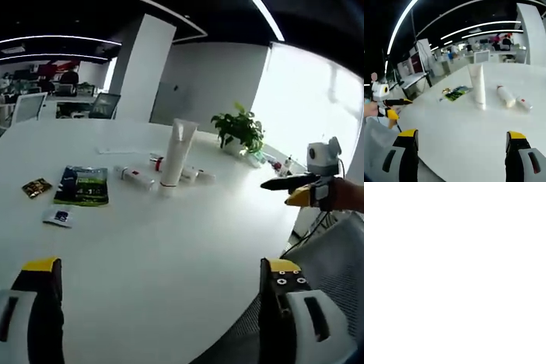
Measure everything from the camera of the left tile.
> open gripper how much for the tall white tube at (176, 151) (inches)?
Approx. 1.8 inches.
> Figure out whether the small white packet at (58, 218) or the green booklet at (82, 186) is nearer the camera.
The small white packet.
